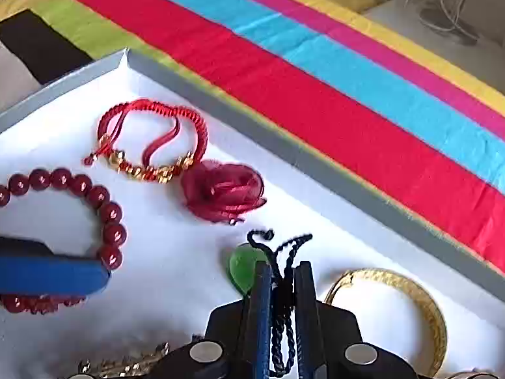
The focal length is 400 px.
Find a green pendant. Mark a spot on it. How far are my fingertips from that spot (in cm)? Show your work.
Where the fingertips would meet: at (284, 287), depth ≈ 12.9 cm
Green pendant: at (243, 259), depth ≈ 16.9 cm
Ahead = object depth - fingertip depth = 16.9 - 12.9 = 4.0 cm
Right of the fingertips ≈ -1.7 cm
Down from the fingertips ≈ -0.1 cm
Distance = √(ahead² + right² + down²) = √(4.0² + (-1.7)² + (-0.1)²) = 4.3 cm
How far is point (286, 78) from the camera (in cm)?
28.4
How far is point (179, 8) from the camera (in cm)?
33.3
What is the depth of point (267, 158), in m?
0.201
